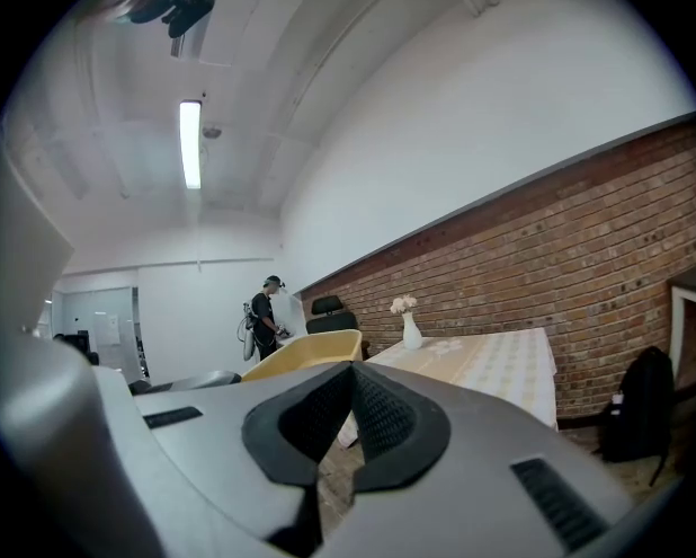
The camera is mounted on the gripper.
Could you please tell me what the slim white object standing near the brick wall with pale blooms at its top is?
It is a white vase holding pale flowers.

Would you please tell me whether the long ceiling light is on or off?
It is on.

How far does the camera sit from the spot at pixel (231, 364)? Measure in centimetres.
224.4

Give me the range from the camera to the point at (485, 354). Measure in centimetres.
53.5

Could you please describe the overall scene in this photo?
This is an indoor room with white upper walls and a brick lower wall, seen past a gripper's jaws in the foreground. A table with a checked cloth holds a vase of flowers, and a yellow bin-like object sits near it. A person in dark clothing stands in the background, and a black backpack is on the right.

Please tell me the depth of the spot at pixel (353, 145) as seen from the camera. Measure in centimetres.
139.9

